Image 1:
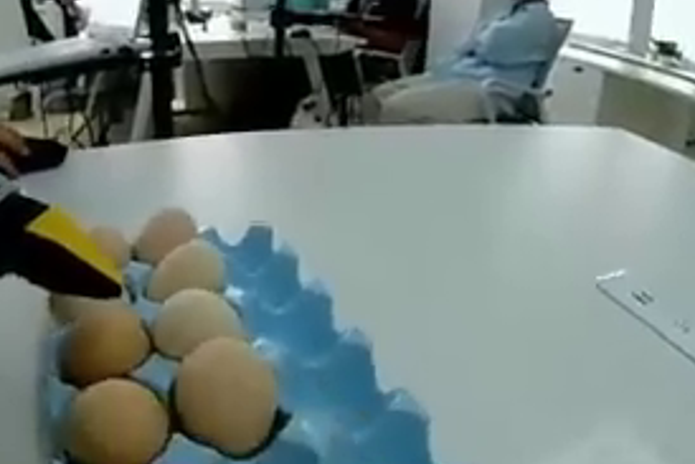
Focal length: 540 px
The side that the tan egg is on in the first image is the left.
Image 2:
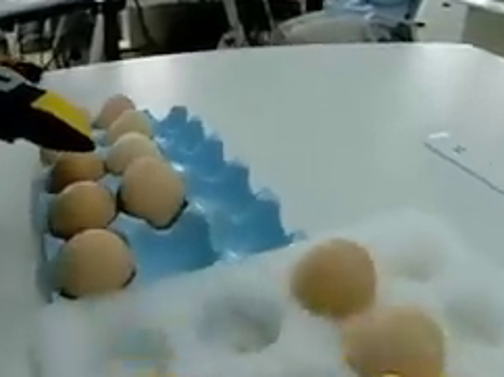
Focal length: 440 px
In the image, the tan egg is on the right.
